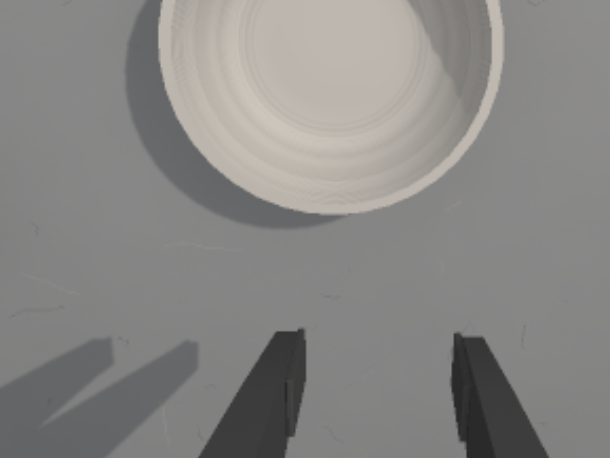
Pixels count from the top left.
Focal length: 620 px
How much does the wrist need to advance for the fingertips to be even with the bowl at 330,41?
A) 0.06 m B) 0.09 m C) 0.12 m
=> B)
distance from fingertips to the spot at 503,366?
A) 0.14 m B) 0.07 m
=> A)
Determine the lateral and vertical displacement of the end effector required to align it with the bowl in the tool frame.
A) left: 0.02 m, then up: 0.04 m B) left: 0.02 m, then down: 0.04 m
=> A)
